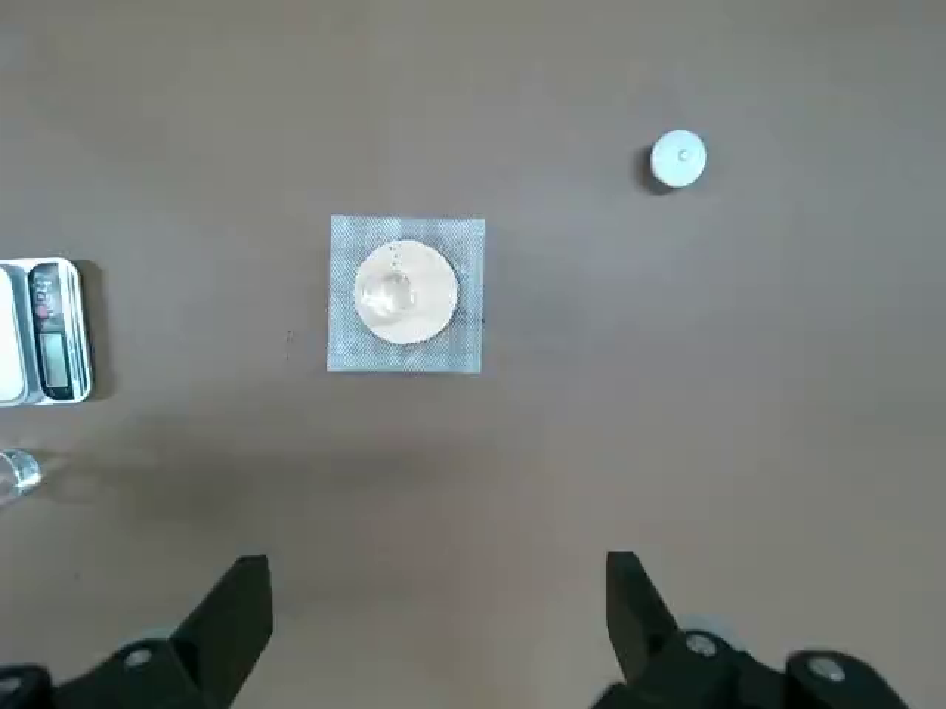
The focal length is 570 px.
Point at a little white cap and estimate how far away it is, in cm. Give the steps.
Location: (677, 155)
Endpoints: (678, 130), (678, 186)
Apparent span = 186 - 130 = 56 px
True span: about 5.2 cm
Depth = focal length * true span / apparent span = 570 * 5.2 / 56 = 52.9 cm
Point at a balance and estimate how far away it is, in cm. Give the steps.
Location: (45, 340)
Endpoints: (45, 259), (45, 403)
Apparent span = 403 - 259 = 144 px
True span: about 14.8 cm
Depth = focal length * true span / apparent span = 570 * 14.8 / 144 = 58.6 cm
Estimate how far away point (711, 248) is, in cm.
58.0
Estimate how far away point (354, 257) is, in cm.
46.2
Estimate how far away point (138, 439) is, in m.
0.609
